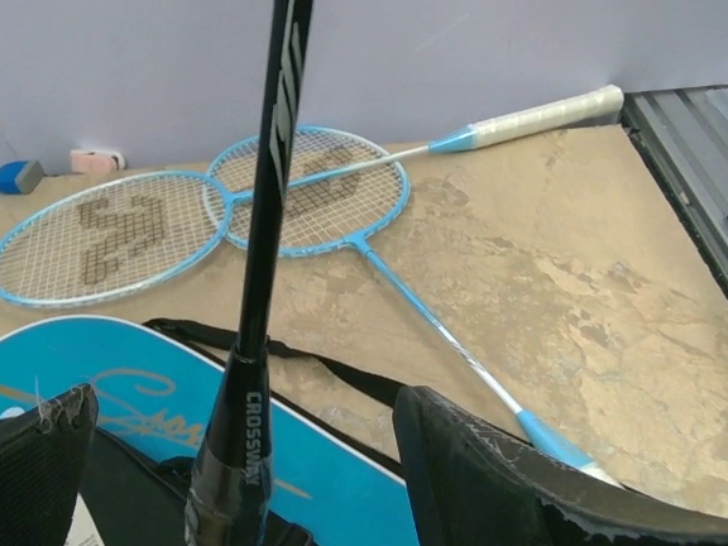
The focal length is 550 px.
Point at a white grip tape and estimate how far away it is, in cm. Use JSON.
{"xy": [594, 104], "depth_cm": 55.3}
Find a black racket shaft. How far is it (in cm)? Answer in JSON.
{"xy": [226, 511], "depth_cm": 12.2}
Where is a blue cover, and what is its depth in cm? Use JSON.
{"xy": [341, 496], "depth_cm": 32.0}
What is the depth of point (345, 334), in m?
0.421
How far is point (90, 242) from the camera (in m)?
0.538
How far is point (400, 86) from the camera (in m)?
0.588
